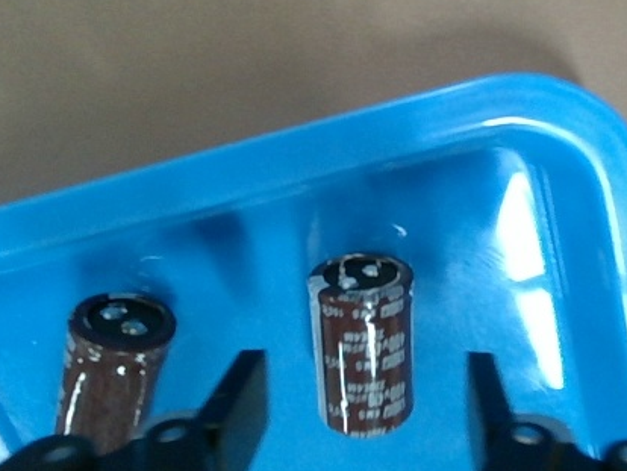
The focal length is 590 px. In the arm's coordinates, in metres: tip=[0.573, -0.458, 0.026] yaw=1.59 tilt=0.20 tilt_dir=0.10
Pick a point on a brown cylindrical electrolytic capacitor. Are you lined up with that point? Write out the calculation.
Brown cylindrical electrolytic capacitor: pixel (362, 341)
Spot straight below the gripper: (364, 402)
Offset right in the picture ≈ 0.000 m
Offset up in the picture ≈ 0.020 m
Picture right, in the arm's axes = (cos(yaw), sin(yaw)) = (cos(1.59), sin(1.59)) = (-0.019, 1.000)
Picture up, in the arm's axes = (-sin(yaw), cos(yaw)) = (-1.000, -0.019)
Move = offset right * picture right + offset up * picture up = 0.000 * (-0.019, 1.000) + 0.020 * (-1.000, -0.019) = (-0.020, 0.000) m
Goal = tip + move = (0.573, -0.458) + (-0.020, 0.000) = (0.553, -0.458) m
Length of the move = sqrt((-0.020)^2 + 0.000^2) = 0.02000 m
Lined up (within 0.02 m)? 0.02000 >= 0.02, so no
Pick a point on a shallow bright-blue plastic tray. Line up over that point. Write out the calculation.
Shallow bright-blue plastic tray: pixel (624, 265)
Spot straight below the gripper: (364, 402)
Offset right in the picture ≈ 0.070 m
Offset up in the picture ≈ 0.040 m
Picture right, in the arm's axes = (cos(yaw), sin(yaw)) = (cos(1.59), sin(1.59)) = (-0.019, 1.000)
Picture up, in the arm's axes = (-sin(yaw), cos(yaw)) = (-1.000, -0.019)
Move = offset right * picture right + offset up * picture up = 0.070 * (-0.019, 1.000) + 0.040 * (-1.000, -0.019) = (-0.041, 0.069) m
Goal = tip + move = (0.573, -0.458) + (-0.041, 0.069) = (0.532, -0.389) m
Length of the move = sqrt((-0.041)^2 + 0.069^2) = 0.080 m
Already lined up (within 0.02 m)? 0.080 >= 0.02, so no
